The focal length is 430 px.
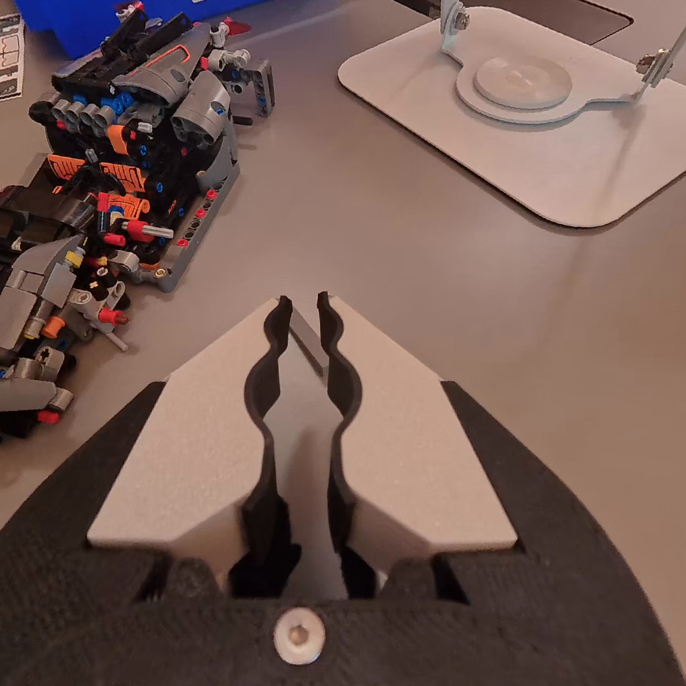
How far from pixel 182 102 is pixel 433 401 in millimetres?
231

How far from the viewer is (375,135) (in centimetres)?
28.8

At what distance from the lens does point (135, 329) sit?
20.6cm

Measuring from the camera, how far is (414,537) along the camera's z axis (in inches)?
2.58

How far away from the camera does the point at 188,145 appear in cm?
24.5

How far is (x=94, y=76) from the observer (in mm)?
208

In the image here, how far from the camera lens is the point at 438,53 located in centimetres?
33.5

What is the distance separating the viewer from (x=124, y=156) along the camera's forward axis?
0.23 metres

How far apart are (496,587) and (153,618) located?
0.04 meters

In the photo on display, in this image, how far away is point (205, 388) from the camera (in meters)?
0.09

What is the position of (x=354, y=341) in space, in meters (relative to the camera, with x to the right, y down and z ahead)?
(0.002, 0.000, 0.108)

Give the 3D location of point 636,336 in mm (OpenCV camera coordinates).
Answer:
(133, -3, 210)

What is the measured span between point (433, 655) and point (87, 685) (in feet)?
0.12

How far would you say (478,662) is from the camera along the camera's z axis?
0.161ft

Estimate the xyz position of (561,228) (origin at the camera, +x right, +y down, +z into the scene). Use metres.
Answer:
(0.118, -0.063, 0.246)

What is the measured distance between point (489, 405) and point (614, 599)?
0.13 m
